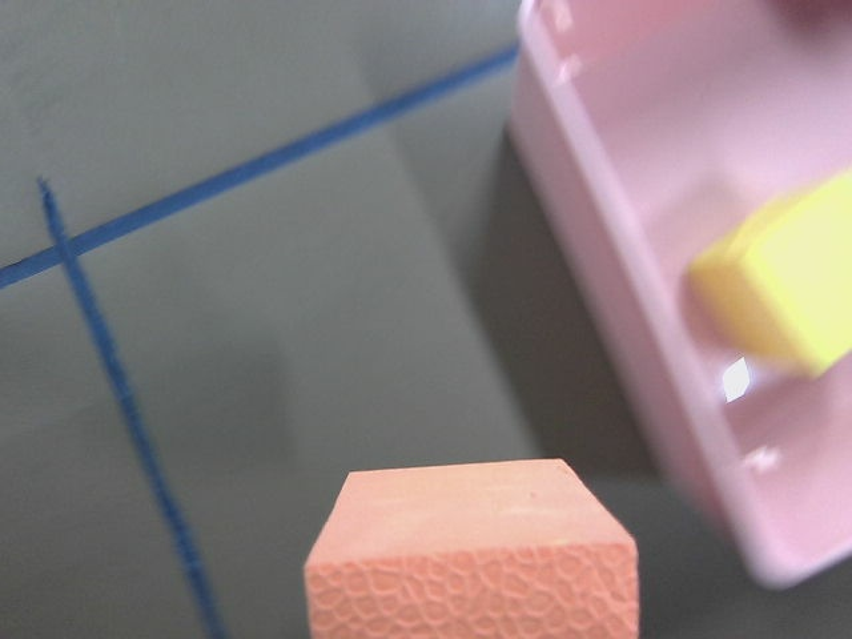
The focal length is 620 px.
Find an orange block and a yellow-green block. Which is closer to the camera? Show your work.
Orange block: at (503, 549), depth ≈ 11.3 cm
Yellow-green block: at (774, 282), depth ≈ 27.5 cm
Depths: 11.3 < 27.5
Closer to the camera: orange block
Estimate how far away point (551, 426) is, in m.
0.334
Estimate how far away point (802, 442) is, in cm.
33.5
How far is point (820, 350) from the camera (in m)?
0.276
